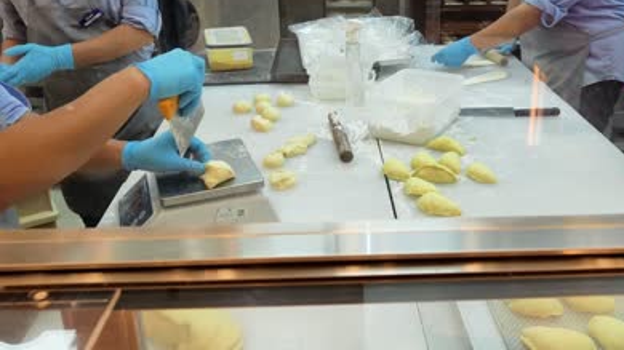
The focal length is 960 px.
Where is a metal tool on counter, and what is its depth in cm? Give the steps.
Position in the image: (509, 112)
Edge pixels: (461, 112), (560, 112)
Apparent size = 560 − 461 = 99 px
Real size ≈ 28.1 cm
Distance = focal length × real size / apparent size = 960 × 28.1 / 99 = 272.5 cm
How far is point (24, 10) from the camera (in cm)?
276.1
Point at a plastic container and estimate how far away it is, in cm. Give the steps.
Position in the image: (413, 106)
Edge pixels: (368, 120), (461, 90)
Apparent size = √((461 − 368)² + (120 − 90)²) = 98 px
Real size ≈ 26.6 cm
Distance = focal length × real size / apparent size = 960 × 26.6 / 98 = 260.6 cm
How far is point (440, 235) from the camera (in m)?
1.507
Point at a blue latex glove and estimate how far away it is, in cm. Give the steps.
Position in the image: (165, 155)
Edge pixels: (122, 154), (210, 157)
Apparent size = √((210 − 122)² + (157 − 154)²) = 88 px
Real size ≈ 20.0 cm
Distance = focal length × real size / apparent size = 960 × 20.0 / 88 = 218.2 cm
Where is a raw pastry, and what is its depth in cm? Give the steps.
Position in the image: (536, 307)
Edge pixels: (509, 306), (564, 309)
Apparent size = √((564 − 509)² + (309 − 306)²) = 55 px
Real size ≈ 9.1 cm
Distance = focal length × real size / apparent size = 960 × 9.1 / 55 = 158.8 cm
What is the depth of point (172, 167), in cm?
214.4
